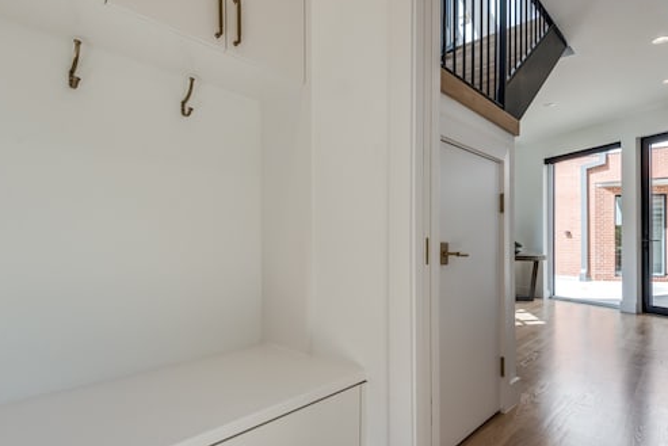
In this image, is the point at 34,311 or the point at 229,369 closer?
the point at 34,311

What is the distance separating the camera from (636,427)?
7.01 feet

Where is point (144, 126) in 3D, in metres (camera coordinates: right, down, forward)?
(-0.72, -0.36, 1.51)

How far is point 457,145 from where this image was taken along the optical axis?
75.8 inches

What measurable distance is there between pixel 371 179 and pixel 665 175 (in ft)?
18.1

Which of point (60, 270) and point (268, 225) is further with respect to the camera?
point (268, 225)

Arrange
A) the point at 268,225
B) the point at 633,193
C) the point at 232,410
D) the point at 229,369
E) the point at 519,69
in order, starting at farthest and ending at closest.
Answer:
1. the point at 633,193
2. the point at 519,69
3. the point at 268,225
4. the point at 229,369
5. the point at 232,410

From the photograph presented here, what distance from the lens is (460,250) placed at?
76.6 inches

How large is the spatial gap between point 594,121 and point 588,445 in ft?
17.3

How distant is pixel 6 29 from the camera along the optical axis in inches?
47.4

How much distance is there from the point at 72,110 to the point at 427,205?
1.26 m

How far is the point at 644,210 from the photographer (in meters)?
5.51

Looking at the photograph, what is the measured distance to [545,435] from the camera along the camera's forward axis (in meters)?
2.02

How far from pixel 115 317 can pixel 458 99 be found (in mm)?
1676

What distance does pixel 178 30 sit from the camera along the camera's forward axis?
1.28m

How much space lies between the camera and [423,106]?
1473 millimetres

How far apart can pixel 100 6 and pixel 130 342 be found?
3.62 ft

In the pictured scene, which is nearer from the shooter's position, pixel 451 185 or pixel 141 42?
pixel 141 42

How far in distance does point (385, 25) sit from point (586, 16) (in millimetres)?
2723

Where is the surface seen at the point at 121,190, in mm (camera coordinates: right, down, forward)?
(-776, -117, 1439)

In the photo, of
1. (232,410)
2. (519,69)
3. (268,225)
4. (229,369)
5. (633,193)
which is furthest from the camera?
(633,193)

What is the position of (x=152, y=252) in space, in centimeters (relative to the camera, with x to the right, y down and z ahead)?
(-70, 12, 152)

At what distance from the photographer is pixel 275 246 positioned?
1.86 meters
